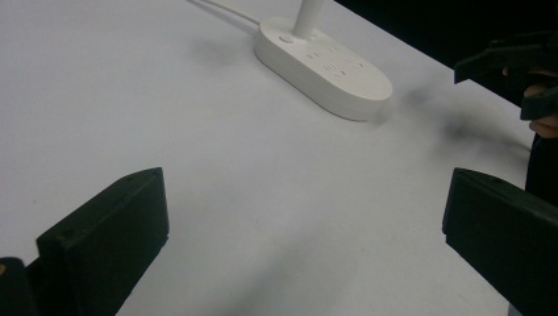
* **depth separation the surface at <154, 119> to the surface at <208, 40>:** 0.108 metres
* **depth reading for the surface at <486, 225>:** 0.074 metres
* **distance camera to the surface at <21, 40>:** 0.244 metres
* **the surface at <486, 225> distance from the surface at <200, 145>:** 0.190 metres
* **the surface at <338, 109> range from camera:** 0.297 metres
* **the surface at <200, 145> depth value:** 0.222 metres
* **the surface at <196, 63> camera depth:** 0.295 metres
